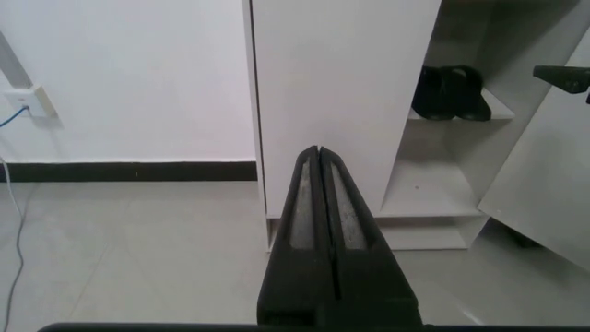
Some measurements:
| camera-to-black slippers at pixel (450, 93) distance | 20 inches |
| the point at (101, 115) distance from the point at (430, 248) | 30 inches |
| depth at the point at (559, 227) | 19 inches |
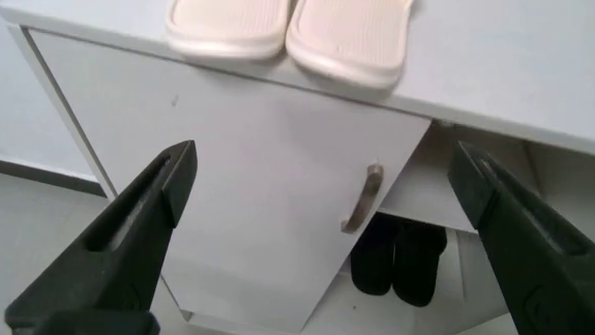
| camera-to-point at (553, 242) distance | 3 inches |
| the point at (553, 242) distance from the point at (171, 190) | 4 inches |
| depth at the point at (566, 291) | 3 inches |
